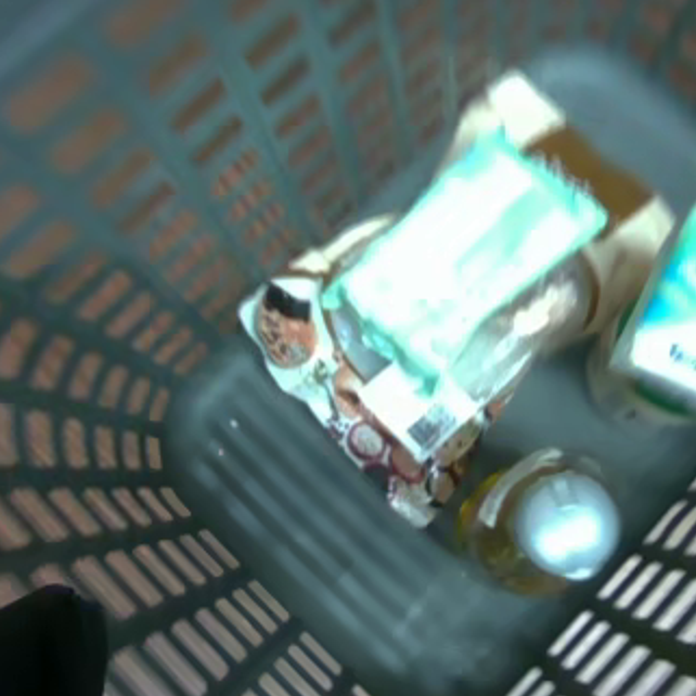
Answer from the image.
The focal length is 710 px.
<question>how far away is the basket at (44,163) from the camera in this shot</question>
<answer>approx. 209mm</answer>
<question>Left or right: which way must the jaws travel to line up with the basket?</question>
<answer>left</answer>
